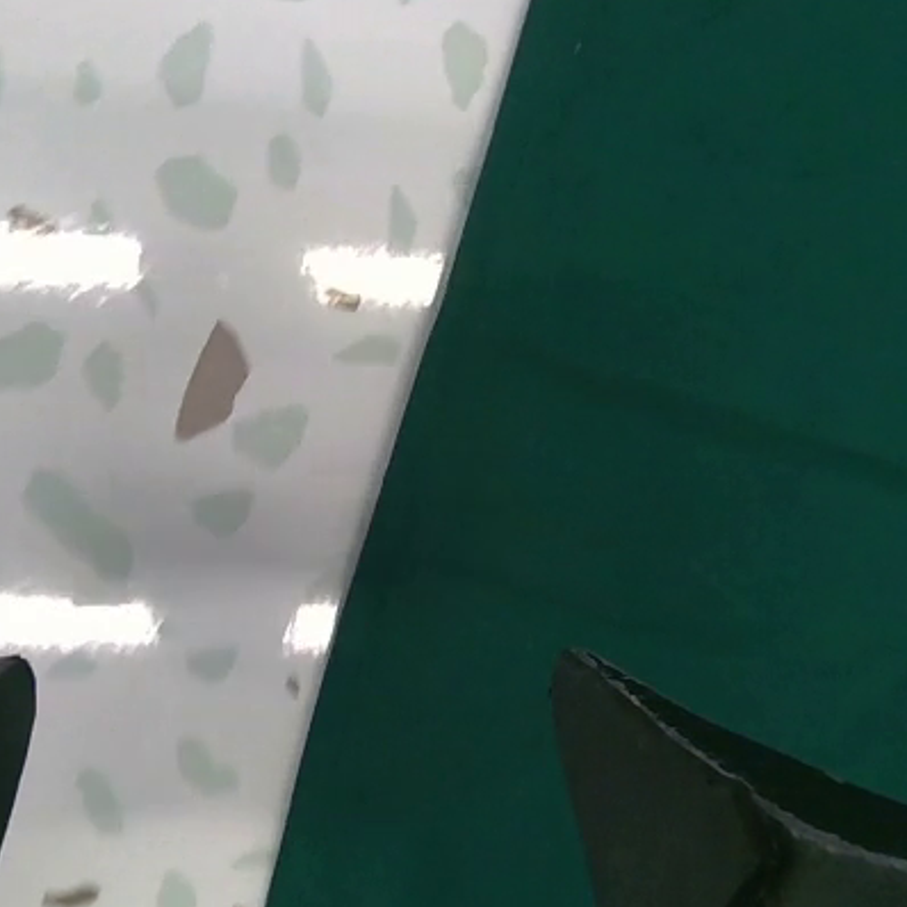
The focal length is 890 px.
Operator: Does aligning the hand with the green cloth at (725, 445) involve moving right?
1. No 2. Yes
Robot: 2.
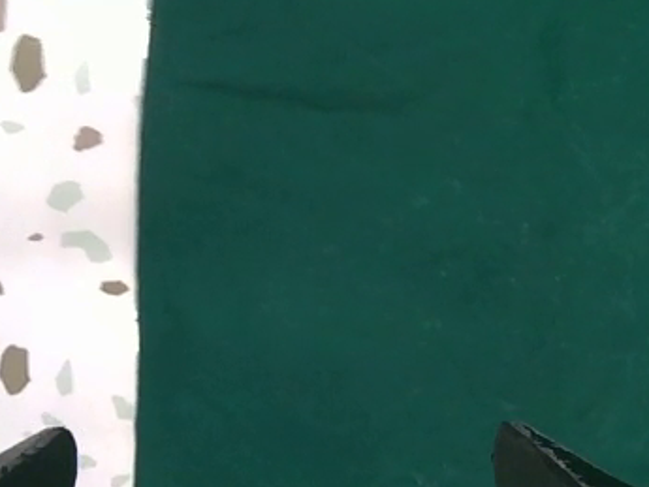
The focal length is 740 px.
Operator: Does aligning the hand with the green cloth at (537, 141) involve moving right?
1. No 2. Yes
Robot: 2.
